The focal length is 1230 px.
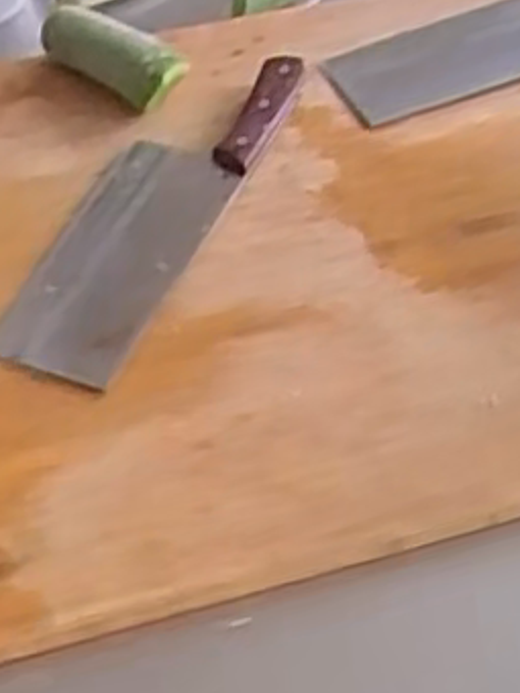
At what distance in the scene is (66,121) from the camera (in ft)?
3.079

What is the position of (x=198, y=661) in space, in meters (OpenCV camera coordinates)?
(-0.035, 0.178, 0.688)

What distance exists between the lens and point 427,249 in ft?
2.778

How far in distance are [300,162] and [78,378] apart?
246mm

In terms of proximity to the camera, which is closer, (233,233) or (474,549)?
(474,549)

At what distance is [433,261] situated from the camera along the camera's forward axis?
840mm

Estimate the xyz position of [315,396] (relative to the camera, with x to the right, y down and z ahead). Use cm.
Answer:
(3.4, 3.1, 76.0)

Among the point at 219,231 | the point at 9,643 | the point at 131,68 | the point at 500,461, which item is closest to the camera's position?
the point at 9,643

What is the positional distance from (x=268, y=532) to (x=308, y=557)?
0.089ft

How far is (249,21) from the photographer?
101.7 cm

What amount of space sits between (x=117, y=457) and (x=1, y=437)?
75 mm

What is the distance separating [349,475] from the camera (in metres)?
0.722

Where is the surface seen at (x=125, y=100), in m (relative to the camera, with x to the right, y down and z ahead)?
(-0.101, -0.185, 0.936)

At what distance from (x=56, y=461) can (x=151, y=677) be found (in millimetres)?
142

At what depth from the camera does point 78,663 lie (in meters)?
0.678

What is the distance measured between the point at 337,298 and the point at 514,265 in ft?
0.415

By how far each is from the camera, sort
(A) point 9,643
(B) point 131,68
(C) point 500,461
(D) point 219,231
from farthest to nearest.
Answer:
(B) point 131,68
(D) point 219,231
(C) point 500,461
(A) point 9,643

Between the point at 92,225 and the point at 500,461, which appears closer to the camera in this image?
the point at 500,461

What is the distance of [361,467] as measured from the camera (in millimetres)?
727

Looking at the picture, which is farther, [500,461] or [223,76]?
[223,76]

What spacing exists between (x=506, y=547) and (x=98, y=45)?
50.3cm

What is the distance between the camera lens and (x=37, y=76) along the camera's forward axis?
965mm

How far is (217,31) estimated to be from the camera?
99.8cm
